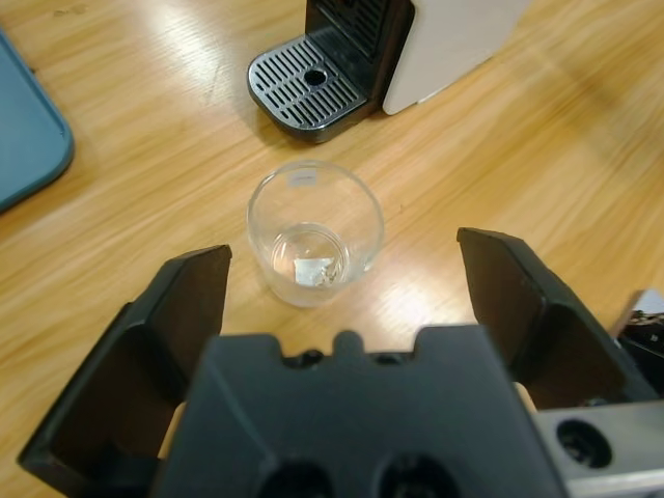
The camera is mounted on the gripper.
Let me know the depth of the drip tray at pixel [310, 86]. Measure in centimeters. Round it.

25

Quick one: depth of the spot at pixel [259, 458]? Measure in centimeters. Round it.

4

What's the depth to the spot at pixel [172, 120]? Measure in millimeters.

250

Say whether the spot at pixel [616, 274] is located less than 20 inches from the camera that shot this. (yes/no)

Yes.

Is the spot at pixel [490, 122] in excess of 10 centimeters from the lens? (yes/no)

Yes.

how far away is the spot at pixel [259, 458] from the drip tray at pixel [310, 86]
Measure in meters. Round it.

0.27

